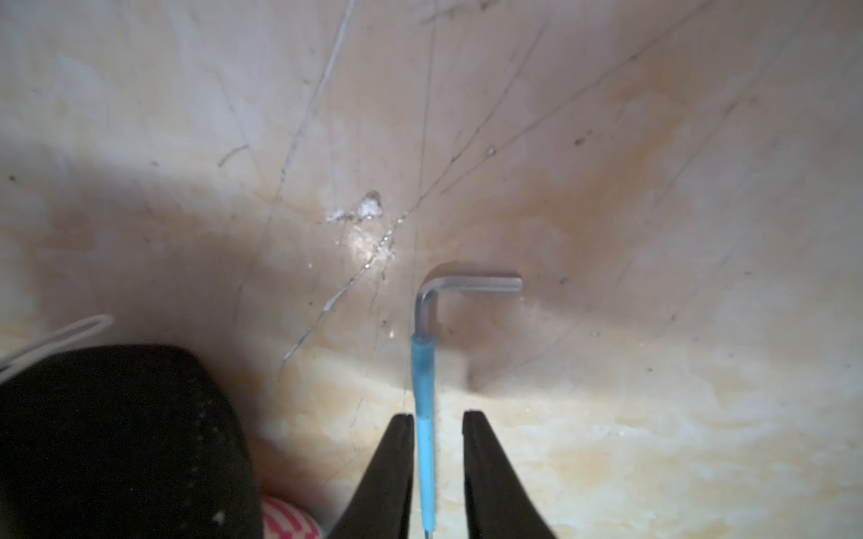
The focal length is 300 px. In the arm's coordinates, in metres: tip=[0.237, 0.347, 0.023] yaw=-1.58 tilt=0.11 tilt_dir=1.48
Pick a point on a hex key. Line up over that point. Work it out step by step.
Hex key: pixel (421, 369)
Where the gripper would land: (439, 400)
Offset right in the picture ≈ -0.005 m
Offset up in the picture ≈ 0.018 m
Picture right, in the arm's axes = (cos(yaw), sin(yaw)) = (cos(-1.58), sin(-1.58)) = (-0.009, -1.000)
Picture up, in the arm's axes = (-sin(yaw), cos(yaw)) = (1.000, -0.009)
Move = offset right × picture right + offset up × picture up = -0.005 × (-0.009, -1.000) + 0.018 × (1.000, -0.009) = (0.018, 0.005) m
Goal = tip + move = (0.237, 0.347) + (0.018, 0.005) = (0.255, 0.352) m
Length of the move = √(0.018² + 0.005²) = 0.019 m
Lined up before moving (within 0.02 m)? 0.019 < 0.02, so yes
